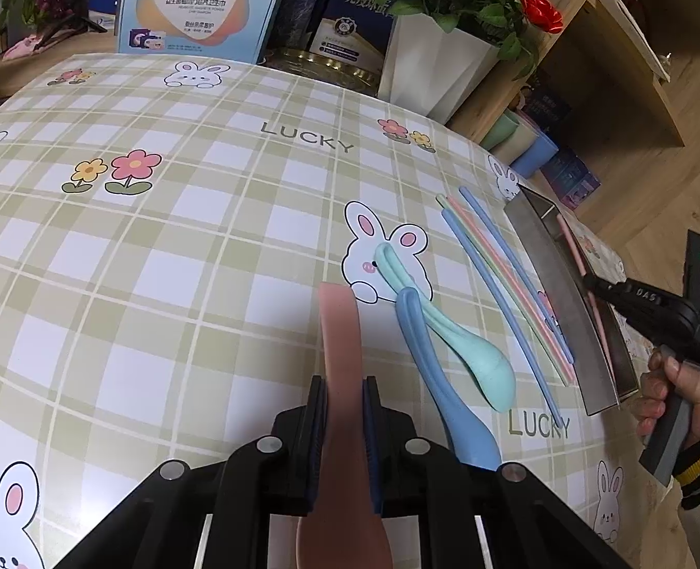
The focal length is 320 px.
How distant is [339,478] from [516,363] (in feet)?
0.63

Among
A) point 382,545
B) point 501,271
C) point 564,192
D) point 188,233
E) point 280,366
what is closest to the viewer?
point 382,545

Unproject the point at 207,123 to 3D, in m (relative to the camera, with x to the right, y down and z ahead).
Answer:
(-0.128, -0.149, 0.244)

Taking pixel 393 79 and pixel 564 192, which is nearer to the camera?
pixel 393 79

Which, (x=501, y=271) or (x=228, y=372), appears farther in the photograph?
(x=501, y=271)

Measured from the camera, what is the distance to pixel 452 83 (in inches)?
14.70

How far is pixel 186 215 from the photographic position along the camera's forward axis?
7.21 inches

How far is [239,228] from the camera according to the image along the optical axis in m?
0.19

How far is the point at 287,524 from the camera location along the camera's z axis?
11.3cm

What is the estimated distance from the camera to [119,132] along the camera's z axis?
20.0 cm

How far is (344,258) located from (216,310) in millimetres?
91

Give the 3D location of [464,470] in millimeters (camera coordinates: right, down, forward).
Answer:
(28, 45, 64)

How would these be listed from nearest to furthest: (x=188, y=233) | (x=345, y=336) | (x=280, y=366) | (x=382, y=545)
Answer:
1. (x=382, y=545)
2. (x=345, y=336)
3. (x=280, y=366)
4. (x=188, y=233)

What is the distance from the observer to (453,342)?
0.662 ft

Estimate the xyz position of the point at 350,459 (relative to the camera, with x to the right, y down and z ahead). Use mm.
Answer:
(0, 61, 99)

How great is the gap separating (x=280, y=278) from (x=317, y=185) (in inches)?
3.87

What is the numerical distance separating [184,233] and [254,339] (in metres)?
0.08

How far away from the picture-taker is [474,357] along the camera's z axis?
0.638 feet

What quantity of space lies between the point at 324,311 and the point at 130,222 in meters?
0.14

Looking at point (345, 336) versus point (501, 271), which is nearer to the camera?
point (345, 336)

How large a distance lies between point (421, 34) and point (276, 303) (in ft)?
1.31

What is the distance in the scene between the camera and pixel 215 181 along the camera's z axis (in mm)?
208

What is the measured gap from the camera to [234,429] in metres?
0.13
